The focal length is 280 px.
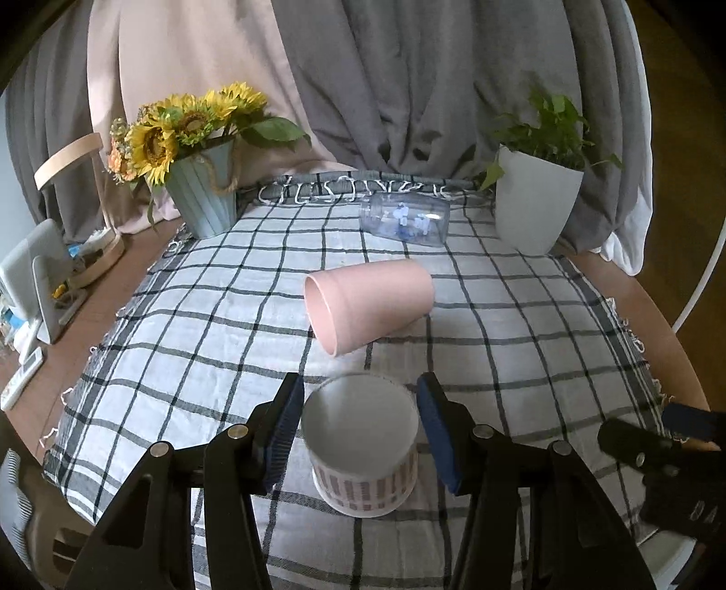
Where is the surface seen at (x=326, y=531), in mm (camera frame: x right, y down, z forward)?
(-22, 145, 136)

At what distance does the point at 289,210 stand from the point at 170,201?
1.117ft

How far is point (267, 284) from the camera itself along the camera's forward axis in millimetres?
326

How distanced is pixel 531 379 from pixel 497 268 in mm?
173

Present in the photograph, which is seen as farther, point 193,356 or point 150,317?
point 150,317

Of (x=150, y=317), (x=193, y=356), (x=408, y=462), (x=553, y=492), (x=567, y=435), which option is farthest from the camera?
(x=150, y=317)

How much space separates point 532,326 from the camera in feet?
0.854

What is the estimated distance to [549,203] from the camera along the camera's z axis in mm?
299

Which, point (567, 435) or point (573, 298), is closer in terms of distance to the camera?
point (567, 435)

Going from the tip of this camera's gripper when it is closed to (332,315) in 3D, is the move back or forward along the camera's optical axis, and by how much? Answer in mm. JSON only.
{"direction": "forward", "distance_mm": 70}

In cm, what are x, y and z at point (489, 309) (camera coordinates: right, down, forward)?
(14.2, 0.2, 28.2)

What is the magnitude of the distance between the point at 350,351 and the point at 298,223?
28.9 centimetres

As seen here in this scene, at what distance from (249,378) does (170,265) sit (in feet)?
0.949

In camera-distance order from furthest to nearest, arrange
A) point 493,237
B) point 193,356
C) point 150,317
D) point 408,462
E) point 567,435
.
point 493,237, point 150,317, point 193,356, point 567,435, point 408,462

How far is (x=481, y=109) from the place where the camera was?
1.213 ft

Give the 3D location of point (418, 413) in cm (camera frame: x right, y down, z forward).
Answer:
(2.4, 4.4, 10.8)

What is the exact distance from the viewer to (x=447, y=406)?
87 millimetres

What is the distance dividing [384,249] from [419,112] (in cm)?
28.0

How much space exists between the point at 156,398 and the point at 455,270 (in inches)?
14.47

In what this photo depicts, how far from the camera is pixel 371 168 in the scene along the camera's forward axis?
0.494 m

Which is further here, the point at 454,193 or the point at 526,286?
the point at 454,193

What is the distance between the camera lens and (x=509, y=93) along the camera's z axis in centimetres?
32.2

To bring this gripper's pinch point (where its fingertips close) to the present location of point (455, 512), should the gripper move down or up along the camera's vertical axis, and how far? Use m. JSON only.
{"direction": "down", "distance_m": 0.102}

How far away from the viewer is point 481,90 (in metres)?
0.346

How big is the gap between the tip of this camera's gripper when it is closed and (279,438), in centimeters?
5.8

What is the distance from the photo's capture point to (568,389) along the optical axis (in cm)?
20.0

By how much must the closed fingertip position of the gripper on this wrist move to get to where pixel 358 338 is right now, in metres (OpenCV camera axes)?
(0.000, -0.010, 0.092)
